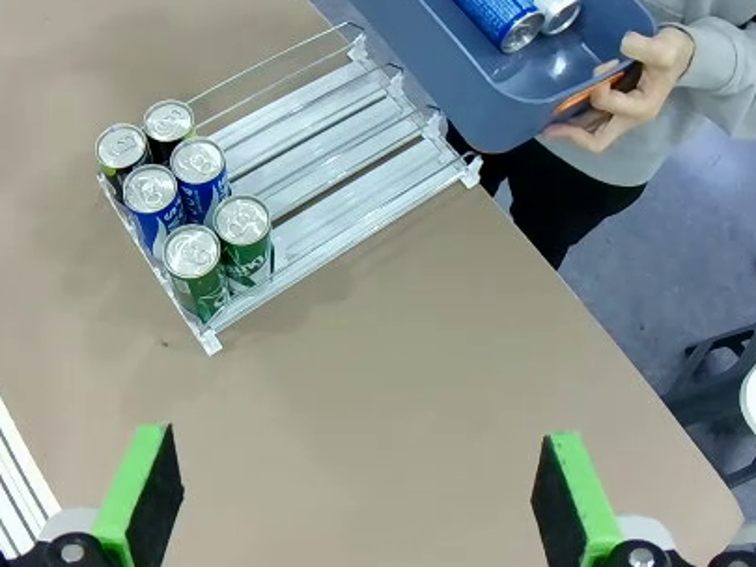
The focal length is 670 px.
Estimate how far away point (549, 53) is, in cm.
61.3
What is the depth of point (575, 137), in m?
0.571
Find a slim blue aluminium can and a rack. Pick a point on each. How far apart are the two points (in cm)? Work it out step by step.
Slim blue aluminium can: at (150, 189), depth: about 59.8 cm
Rack: at (320, 133), depth: about 80.1 cm
Offset across the image: about 17.3 cm
Depth offset = 80.1 - 59.8 = 20.3 cm
Straight-line distance = sqrt(offset across the image^2 + depth offset^2) = sqrt(17.3^2 + 20.3^2) = 26.7 cm
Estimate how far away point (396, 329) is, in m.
0.713
